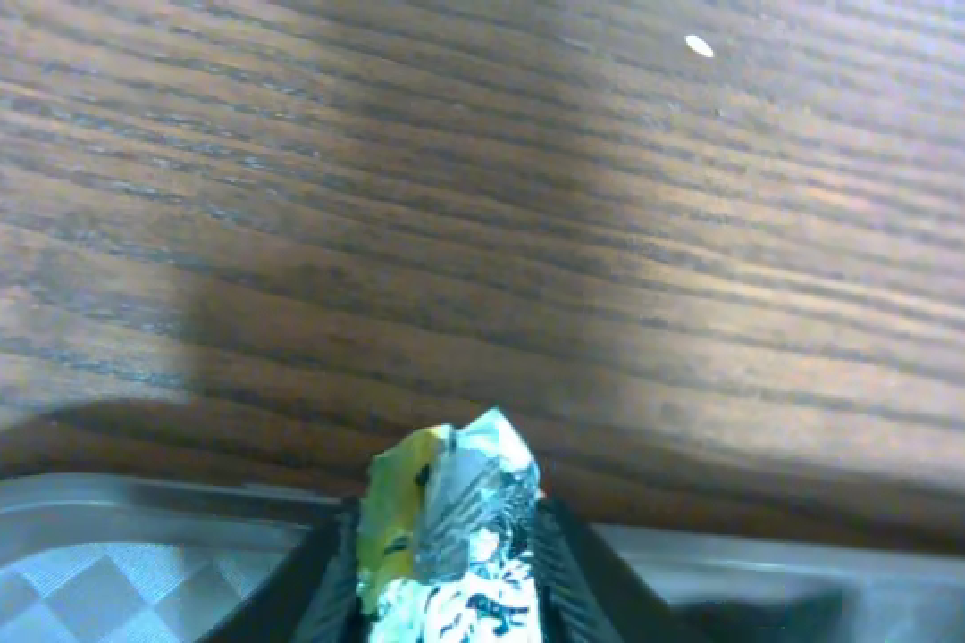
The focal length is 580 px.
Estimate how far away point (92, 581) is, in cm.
10.1
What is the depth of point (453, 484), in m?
0.082
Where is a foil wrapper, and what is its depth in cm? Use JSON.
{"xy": [447, 586], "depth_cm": 7.6}
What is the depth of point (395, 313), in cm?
11.7
